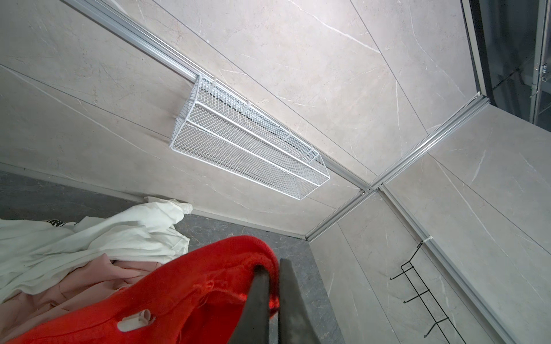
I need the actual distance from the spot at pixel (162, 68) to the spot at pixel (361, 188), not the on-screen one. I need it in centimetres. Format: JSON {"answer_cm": 88.0}
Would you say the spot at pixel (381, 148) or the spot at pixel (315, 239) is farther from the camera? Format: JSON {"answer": "spot at pixel (315, 239)"}
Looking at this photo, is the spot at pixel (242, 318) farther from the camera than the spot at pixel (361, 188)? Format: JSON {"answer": false}
